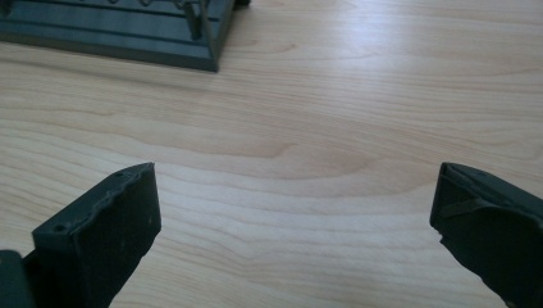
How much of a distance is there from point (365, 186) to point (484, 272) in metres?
0.095

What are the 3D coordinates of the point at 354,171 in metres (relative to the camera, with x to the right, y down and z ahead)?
(0.050, 0.011, 0.168)

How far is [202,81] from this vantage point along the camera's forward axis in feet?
0.708

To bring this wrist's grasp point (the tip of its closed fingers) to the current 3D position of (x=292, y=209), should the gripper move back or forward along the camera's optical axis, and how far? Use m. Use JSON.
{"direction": "forward", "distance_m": 0.046}

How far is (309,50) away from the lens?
0.226m

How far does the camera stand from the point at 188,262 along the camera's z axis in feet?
0.483

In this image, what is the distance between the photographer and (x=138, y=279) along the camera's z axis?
14.4 centimetres

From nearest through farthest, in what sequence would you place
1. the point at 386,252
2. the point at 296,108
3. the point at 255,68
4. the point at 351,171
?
1. the point at 386,252
2. the point at 351,171
3. the point at 296,108
4. the point at 255,68

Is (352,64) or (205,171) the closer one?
(205,171)

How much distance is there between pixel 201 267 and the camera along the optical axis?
5.72 inches

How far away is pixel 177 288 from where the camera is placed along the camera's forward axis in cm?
14.1

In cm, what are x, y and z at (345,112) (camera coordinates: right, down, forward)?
(5.1, -2.8, 19.1)

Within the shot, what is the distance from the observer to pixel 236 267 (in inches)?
5.68

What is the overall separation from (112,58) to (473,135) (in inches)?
11.04

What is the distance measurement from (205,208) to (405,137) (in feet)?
0.432

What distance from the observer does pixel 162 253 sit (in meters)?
0.150

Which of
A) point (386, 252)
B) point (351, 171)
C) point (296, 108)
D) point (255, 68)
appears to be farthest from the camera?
point (255, 68)

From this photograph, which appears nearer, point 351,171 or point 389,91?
point 351,171

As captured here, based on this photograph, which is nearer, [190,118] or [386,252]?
[386,252]

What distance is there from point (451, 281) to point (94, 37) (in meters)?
0.300

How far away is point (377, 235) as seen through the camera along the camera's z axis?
0.148 metres

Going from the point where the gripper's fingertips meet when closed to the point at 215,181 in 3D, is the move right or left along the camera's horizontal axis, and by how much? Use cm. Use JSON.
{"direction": "left", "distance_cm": 4.3}

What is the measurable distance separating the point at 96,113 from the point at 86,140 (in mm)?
24

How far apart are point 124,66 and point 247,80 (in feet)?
0.352

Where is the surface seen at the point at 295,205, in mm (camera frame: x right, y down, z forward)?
(14, 30, 159)

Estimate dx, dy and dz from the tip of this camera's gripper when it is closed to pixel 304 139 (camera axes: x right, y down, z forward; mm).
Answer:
(13, -16, 70)

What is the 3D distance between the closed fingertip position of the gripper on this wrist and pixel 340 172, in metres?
0.065
